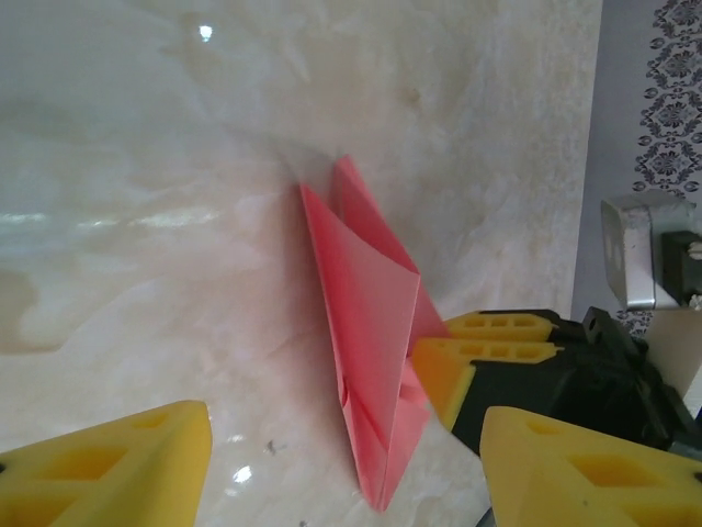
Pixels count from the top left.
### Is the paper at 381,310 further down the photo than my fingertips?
no

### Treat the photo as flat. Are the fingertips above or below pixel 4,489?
above

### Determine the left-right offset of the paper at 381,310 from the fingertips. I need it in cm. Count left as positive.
-1.3

